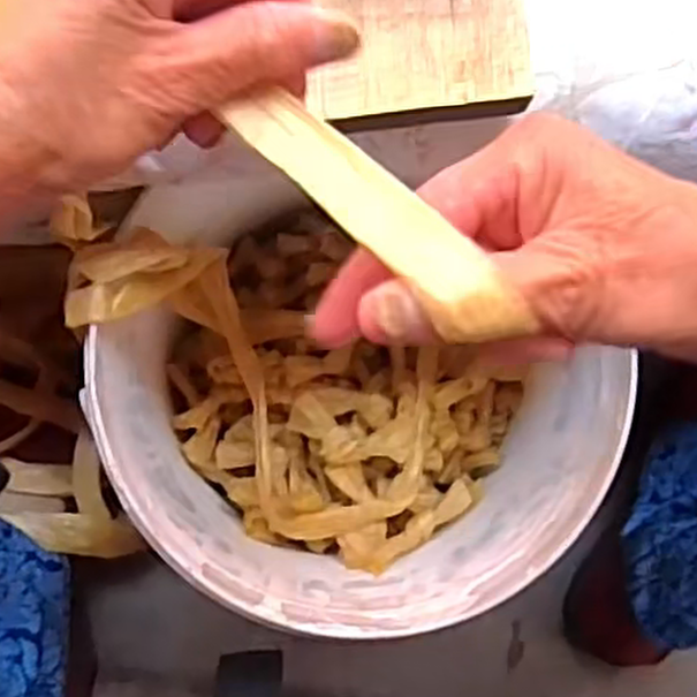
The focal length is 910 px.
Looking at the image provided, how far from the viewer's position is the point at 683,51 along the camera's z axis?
0.345 meters

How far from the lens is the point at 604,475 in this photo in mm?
440

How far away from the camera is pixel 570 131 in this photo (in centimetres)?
24.4

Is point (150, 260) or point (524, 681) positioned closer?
point (150, 260)

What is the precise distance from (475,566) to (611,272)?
27.7 centimetres

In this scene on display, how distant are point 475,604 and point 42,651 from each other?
0.270 metres

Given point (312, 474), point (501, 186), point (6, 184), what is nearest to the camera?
point (6, 184)

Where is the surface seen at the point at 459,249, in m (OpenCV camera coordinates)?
(0.028, -0.025, 0.228)

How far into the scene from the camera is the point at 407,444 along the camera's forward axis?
0.526 meters

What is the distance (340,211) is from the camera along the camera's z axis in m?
0.235

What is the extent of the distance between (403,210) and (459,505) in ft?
1.169

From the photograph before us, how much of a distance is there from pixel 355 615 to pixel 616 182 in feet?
0.896

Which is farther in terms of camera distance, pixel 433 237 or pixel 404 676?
pixel 404 676

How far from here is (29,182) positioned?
0.215 m

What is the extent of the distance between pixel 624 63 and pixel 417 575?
290mm

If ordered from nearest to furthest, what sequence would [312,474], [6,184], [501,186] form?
[6,184] → [501,186] → [312,474]

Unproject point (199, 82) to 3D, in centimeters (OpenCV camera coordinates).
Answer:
(-3.8, -6.9, 23.1)

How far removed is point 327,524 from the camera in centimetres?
54.3

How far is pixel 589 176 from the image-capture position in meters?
0.233

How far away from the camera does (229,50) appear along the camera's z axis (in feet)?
0.757

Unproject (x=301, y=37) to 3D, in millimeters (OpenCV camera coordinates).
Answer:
(-13, -83, 238)

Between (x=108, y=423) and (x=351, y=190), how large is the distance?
235 mm

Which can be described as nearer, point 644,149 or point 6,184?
point 6,184
